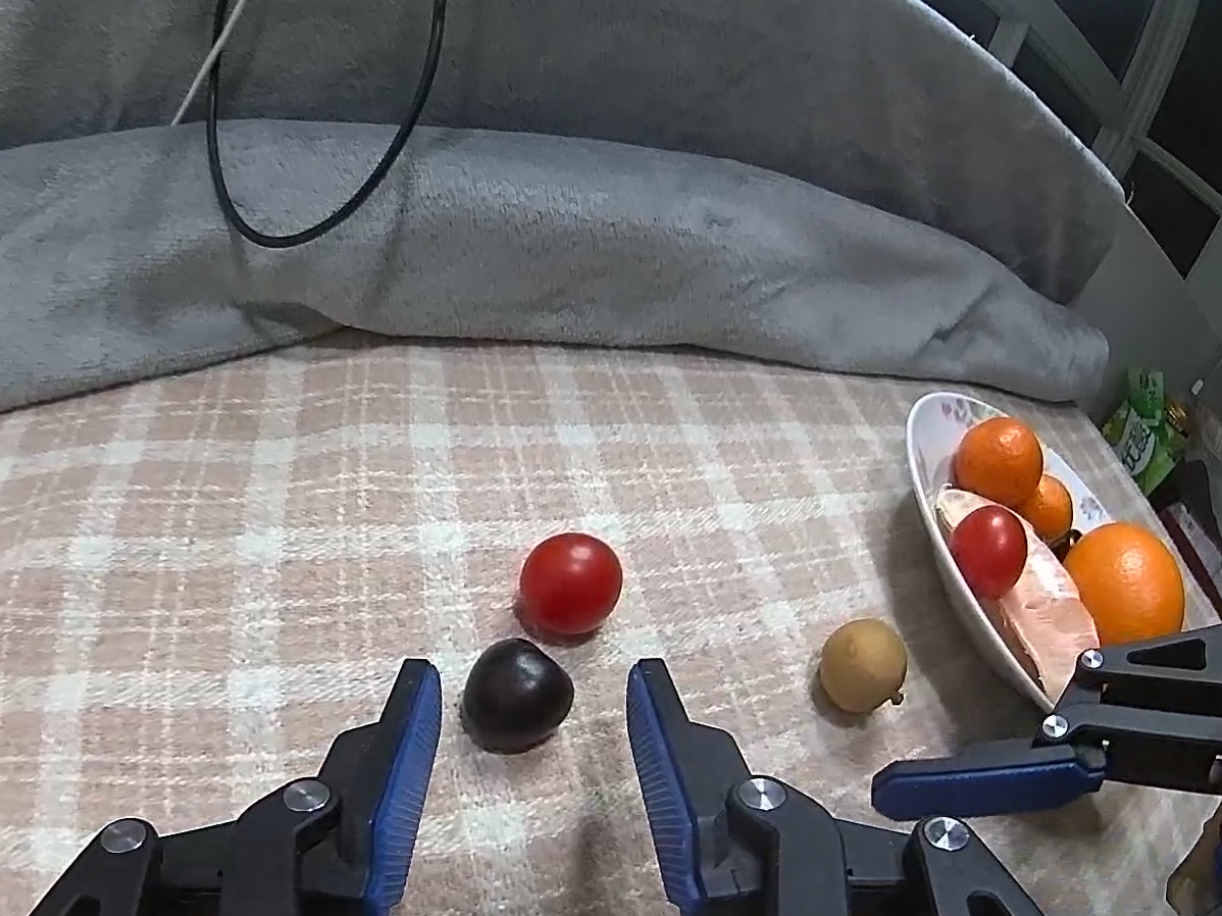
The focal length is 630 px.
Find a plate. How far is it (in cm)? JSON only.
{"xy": [940, 419], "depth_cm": 23.3}
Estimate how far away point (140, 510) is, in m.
0.151
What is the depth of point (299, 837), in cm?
7.2
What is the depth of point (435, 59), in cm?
13.9
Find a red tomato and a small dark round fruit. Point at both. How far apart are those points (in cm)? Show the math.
Red tomato: at (572, 575), depth ≈ 14.9 cm
Small dark round fruit: at (515, 700), depth ≈ 13.1 cm
Gap in the image plane ≈ 2.8 cm
Depth gap = 14.9 - 13.1 = 1.8 cm
Distance = sqrt(gap in the image plane^2 + depth gap^2) = sqrt(2.8^2 + 1.8^2) = 3.3 cm
